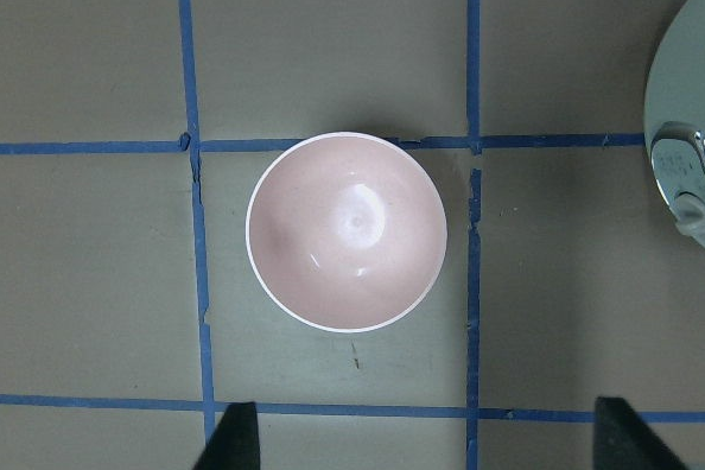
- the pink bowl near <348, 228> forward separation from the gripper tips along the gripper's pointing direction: 30.9 cm
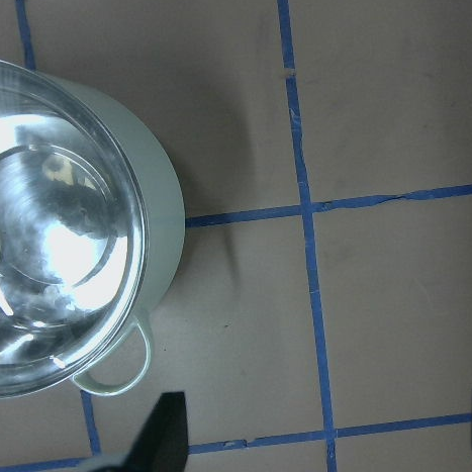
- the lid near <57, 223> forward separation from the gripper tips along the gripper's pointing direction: 25.9 cm
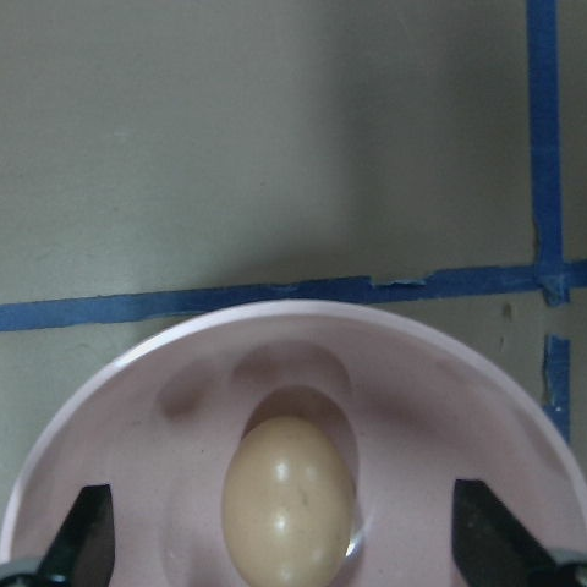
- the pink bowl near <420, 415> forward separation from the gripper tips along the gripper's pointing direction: 2.2 cm
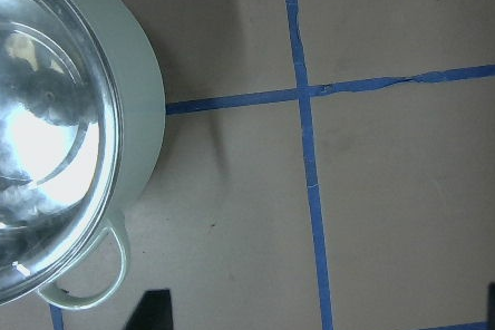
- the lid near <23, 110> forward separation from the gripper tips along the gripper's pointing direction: 24.6 cm
